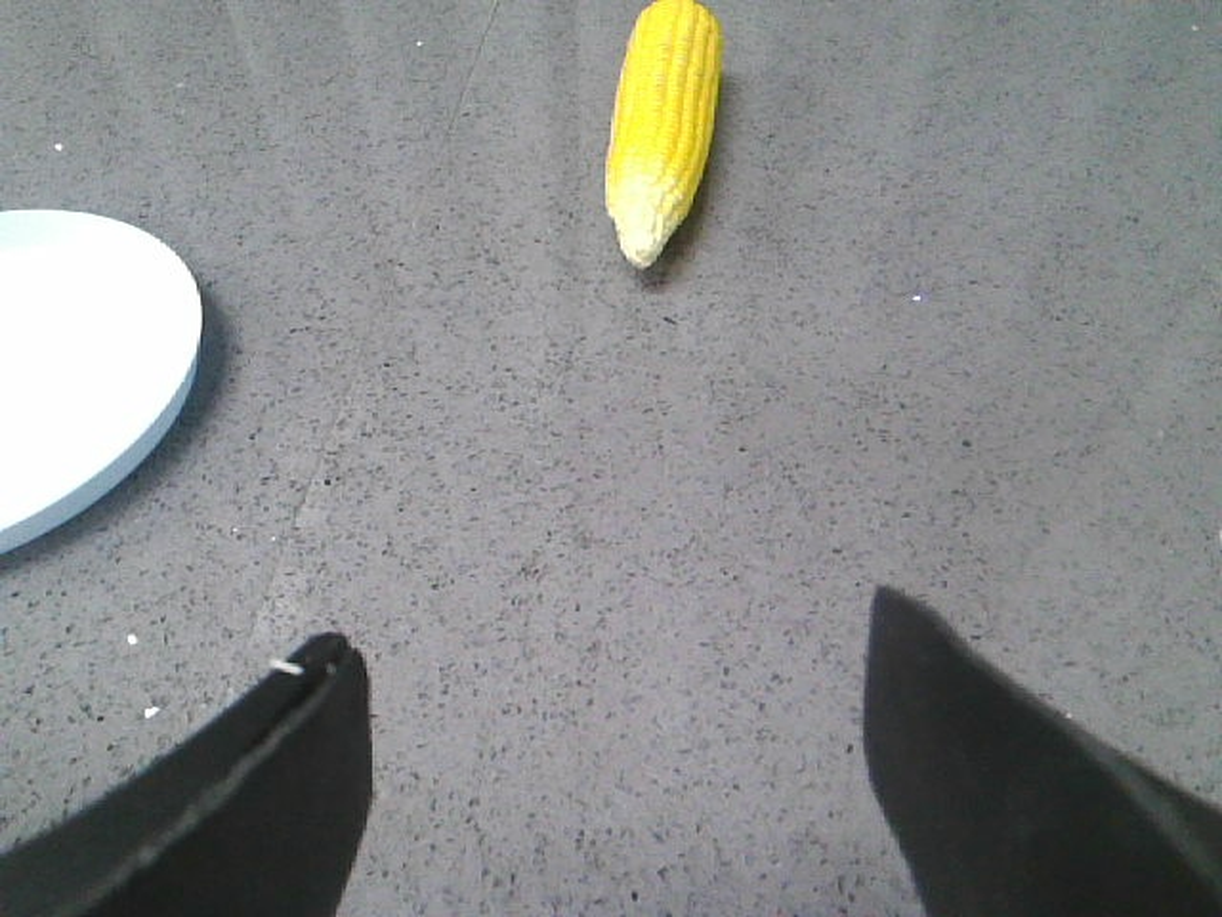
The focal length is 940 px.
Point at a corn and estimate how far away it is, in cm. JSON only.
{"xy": [673, 62], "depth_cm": 44.0}
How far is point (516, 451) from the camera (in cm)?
34.7
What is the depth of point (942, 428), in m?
0.354
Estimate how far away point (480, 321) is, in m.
0.393
